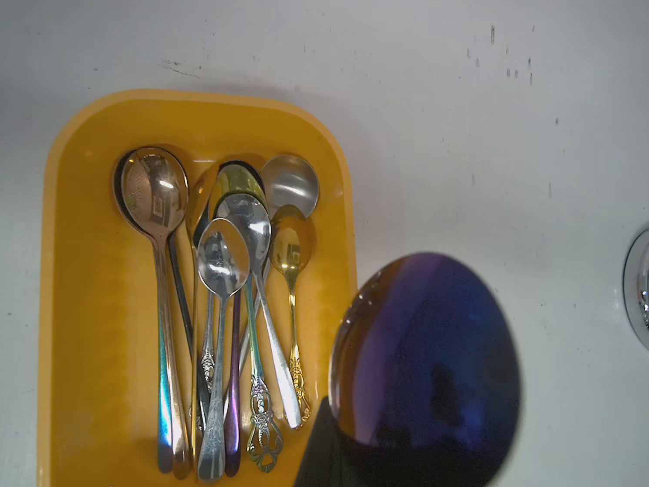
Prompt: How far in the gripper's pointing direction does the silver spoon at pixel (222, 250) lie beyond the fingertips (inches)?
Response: ~4.5 inches

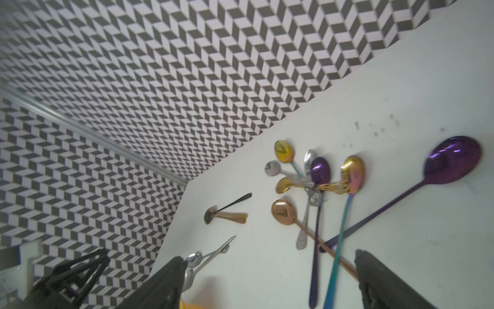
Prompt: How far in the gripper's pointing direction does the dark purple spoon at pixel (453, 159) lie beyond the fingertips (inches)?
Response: ~4.2 inches

